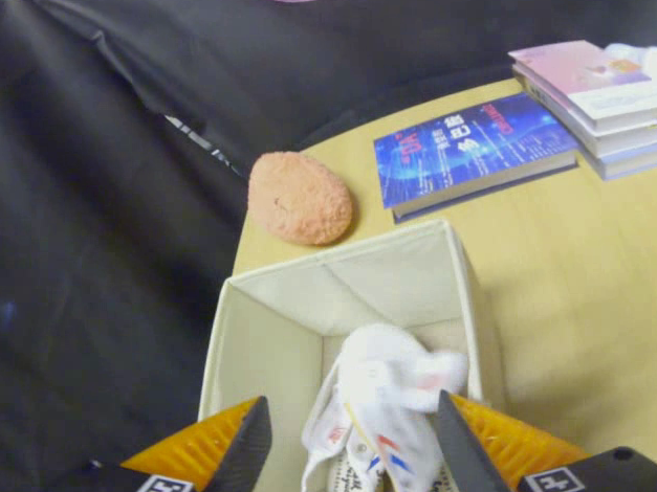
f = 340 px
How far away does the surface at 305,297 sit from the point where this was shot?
29.4 centimetres
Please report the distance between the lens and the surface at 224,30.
52.7 centimetres
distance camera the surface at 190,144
73.1 centimetres
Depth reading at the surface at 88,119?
51.8 centimetres
